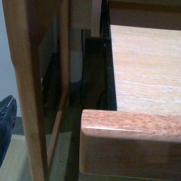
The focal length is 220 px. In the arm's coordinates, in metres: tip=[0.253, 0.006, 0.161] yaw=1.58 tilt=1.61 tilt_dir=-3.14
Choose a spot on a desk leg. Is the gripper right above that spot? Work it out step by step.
Desk leg: at (26, 67)
Spot straight below the gripper: (95, 177)
Offset right in the picture ≈ -0.103 m
Offset up in the picture ≈ 0.253 m
Picture right, in the arm's axes = (cos(yaw), sin(yaw)) = (cos(1.58), sin(1.58)) = (-0.009, 1.000)
Picture up, in the arm's axes = (-sin(yaw), cos(yaw)) = (-1.000, -0.009)
Move = offset right · picture right + offset up · picture up = -0.103 · (-0.009, 1.000) + 0.253 · (-1.000, -0.009) = (-0.252, -0.105) m
Target = tip + move = (0.253, 0.006) + (-0.252, -0.105) = (0.001, -0.099) m
Length of the move = √((-0.252)² + (-0.105)²) = 0.273 m
Lined up (within 0.02 m)? 0.273 ≥ 0.02, so no
